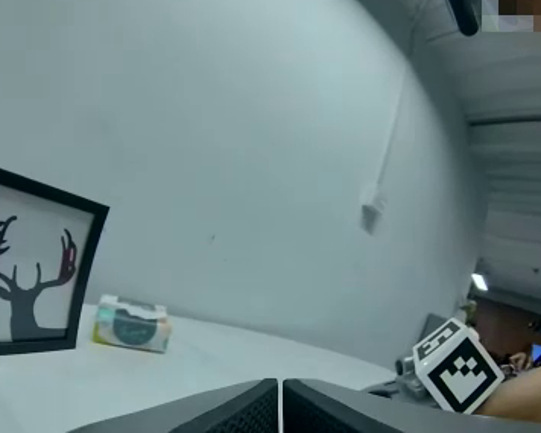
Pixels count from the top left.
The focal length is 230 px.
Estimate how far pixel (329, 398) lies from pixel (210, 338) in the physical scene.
~47 centimetres
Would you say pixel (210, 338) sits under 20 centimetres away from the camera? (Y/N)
N
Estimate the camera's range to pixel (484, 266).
~326 centimetres
